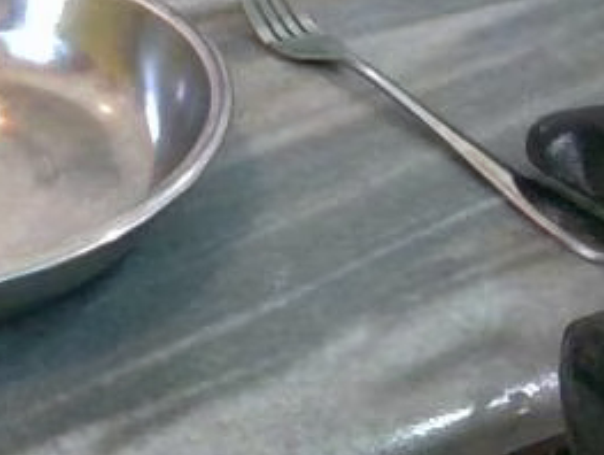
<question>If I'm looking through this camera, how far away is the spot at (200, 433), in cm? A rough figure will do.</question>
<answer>About 19 cm.</answer>
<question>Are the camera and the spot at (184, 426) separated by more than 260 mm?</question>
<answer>Nope.</answer>
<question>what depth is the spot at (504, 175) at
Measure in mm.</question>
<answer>About 272 mm.</answer>
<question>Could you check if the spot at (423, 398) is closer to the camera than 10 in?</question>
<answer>Yep.</answer>
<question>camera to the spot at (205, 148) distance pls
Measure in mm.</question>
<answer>About 216 mm.</answer>
